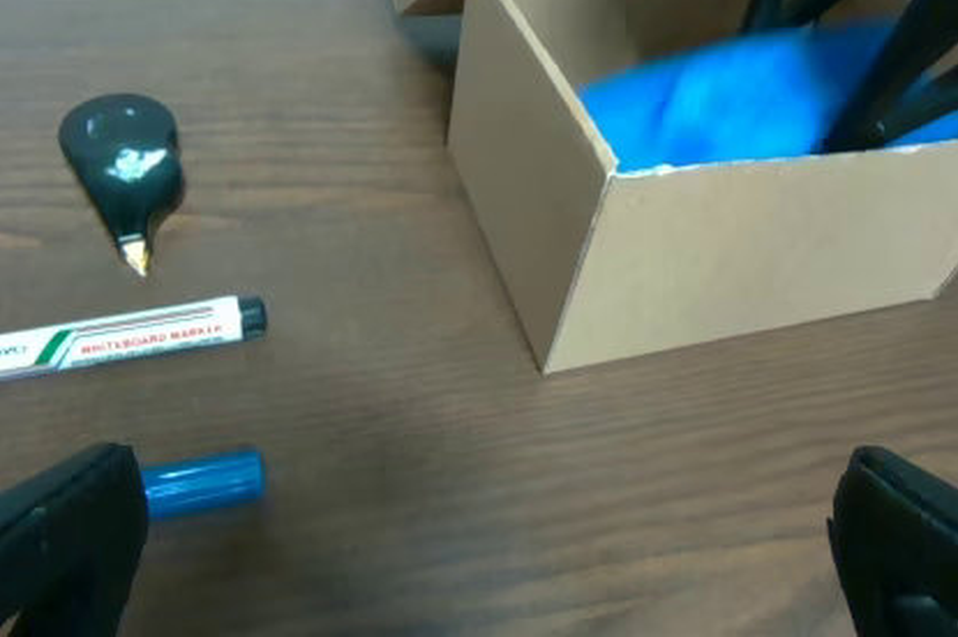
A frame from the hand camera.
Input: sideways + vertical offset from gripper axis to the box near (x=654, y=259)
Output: Right by 0.056 meters and down by 0.046 meters
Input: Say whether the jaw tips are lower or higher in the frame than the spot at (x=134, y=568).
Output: Higher
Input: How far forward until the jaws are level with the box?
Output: 0.143 meters
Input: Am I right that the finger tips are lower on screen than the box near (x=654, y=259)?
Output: Yes
